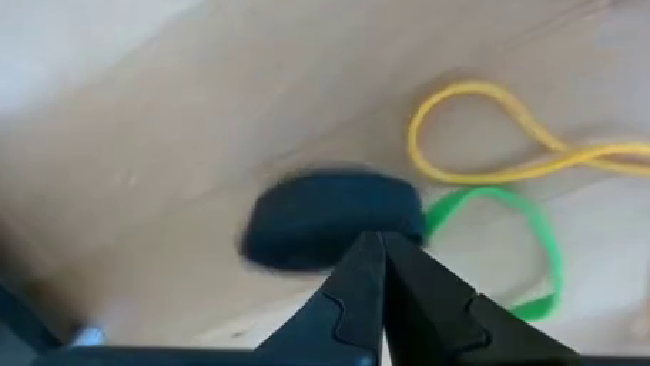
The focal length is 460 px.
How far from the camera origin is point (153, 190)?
14.9 centimetres

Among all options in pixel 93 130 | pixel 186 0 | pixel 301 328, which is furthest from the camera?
pixel 93 130

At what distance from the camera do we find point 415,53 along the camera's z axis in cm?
11.8

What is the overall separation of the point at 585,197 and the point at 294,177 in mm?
84

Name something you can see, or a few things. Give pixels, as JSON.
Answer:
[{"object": "green band", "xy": [526, 232]}, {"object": "yellow band", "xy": [548, 160]}]

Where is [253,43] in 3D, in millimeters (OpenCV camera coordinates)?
(-19, -37, 122)

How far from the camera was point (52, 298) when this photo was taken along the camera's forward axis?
18.1 centimetres

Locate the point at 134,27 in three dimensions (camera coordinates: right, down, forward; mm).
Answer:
(-52, -42, 124)

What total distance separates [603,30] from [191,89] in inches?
4.23

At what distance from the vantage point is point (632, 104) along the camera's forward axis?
0.117m

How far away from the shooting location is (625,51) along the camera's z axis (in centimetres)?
11.1

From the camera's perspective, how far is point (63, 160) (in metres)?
0.148

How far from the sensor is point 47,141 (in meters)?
0.146

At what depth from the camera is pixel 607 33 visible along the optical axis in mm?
110

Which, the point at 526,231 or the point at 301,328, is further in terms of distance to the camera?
the point at 526,231

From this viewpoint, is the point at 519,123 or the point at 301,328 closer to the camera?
the point at 301,328

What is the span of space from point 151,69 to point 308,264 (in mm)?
73

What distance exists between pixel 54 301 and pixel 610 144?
20.1 centimetres
